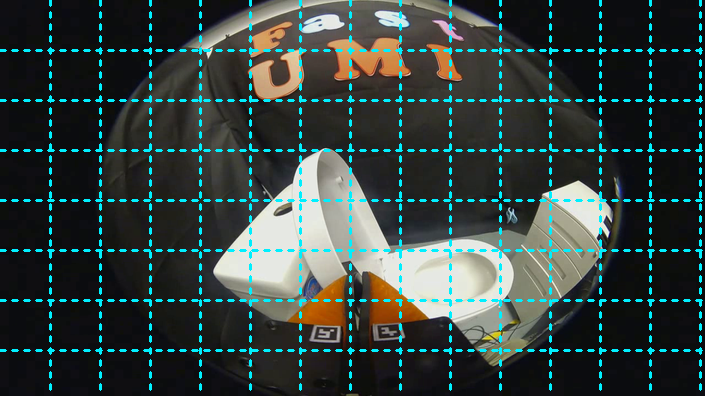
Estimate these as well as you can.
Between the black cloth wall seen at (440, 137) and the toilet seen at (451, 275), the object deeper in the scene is the black cloth wall.
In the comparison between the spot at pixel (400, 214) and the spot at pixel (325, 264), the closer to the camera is the spot at pixel (325, 264).
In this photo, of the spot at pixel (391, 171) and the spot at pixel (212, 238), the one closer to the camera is the spot at pixel (212, 238).
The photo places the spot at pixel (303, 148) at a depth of 0.896 metres.
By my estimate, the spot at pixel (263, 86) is 0.664 metres from the camera.
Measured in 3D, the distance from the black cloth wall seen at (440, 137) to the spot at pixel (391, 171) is 0.355 metres.
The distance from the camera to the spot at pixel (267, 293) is 0.186 metres.
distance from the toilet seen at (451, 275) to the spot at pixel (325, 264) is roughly 0.641 metres
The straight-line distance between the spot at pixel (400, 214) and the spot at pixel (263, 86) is 1.215 metres.
